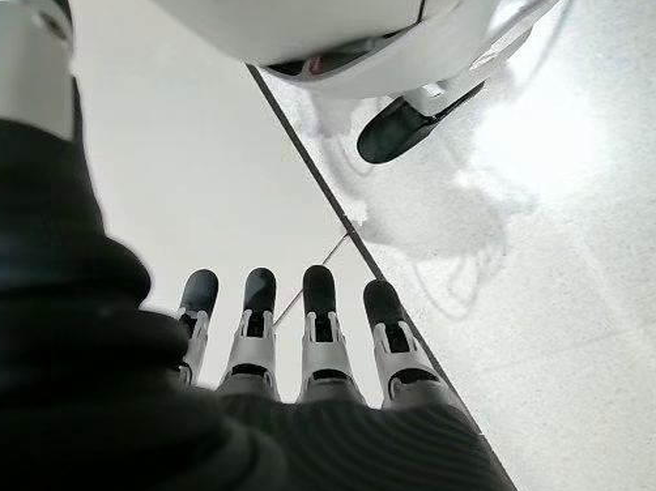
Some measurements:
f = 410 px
Estimate the distance between the camera and point (x=525, y=136). In m, please. Answer in JSON.
=> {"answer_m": 0.541}
Compute the depth of point (x=416, y=209) in camera coordinates. In m, please. Answer in JSON.
=> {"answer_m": 0.598}
Quick one: point (x=267, y=182) or point (x=113, y=69), which is farther out from the camera? Answer in JSON.
=> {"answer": "point (x=267, y=182)"}
What depth would a depth sensor at the camera report for point (x=461, y=248)? In m, please. Answer in JSON.
=> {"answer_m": 0.601}
Tell me how far into the scene point (x=590, y=62) sits, measured from the camera. In m, please. Answer in JSON.
=> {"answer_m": 0.503}
For the log: distance between point (x=113, y=69) and point (x=435, y=135)? In m, please. Answer in JSON.
=> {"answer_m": 0.413}
